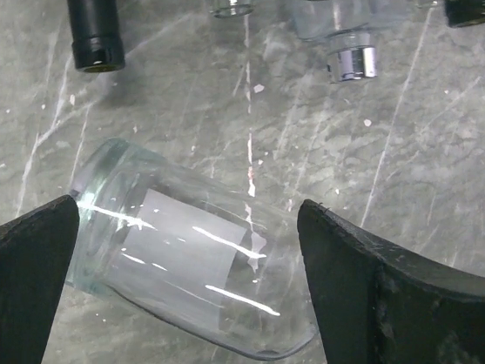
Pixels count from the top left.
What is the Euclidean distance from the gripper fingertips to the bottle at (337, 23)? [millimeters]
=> 185
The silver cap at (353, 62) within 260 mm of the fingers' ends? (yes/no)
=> Yes.
